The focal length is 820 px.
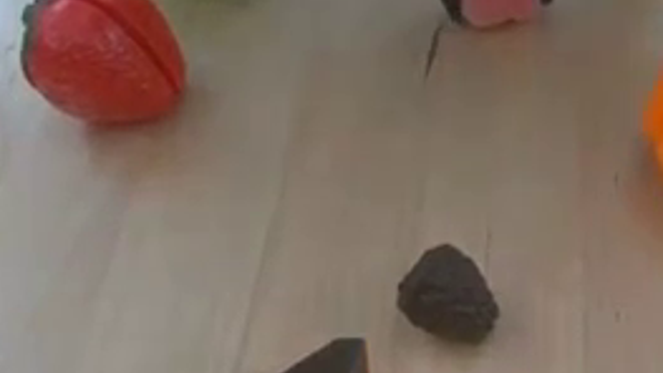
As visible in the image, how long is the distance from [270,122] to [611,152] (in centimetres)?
11.2

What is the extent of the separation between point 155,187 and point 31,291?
47mm

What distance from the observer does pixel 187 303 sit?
0.246m

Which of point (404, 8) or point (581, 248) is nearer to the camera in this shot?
point (581, 248)

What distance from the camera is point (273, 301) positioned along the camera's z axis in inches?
9.48

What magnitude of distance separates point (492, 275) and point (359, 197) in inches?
1.98

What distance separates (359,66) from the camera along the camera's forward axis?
29.1 cm

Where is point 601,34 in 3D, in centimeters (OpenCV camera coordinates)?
(9.3, -5.3, 27.8)

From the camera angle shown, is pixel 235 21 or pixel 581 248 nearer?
pixel 581 248

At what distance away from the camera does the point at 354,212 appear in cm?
25.4

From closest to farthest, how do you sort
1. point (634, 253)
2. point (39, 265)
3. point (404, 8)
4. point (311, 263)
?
1. point (634, 253)
2. point (311, 263)
3. point (39, 265)
4. point (404, 8)

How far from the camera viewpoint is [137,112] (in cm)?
28.4

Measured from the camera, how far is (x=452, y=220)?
0.803 ft

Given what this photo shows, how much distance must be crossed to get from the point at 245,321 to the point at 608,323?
102mm

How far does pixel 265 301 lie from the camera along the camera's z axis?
0.241 m

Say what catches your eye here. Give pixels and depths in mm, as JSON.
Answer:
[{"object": "strawberry", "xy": [99, 49], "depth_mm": 270}]

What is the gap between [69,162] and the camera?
0.290 metres

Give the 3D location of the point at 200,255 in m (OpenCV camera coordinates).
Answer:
(-0.038, 0.021, 0.256)
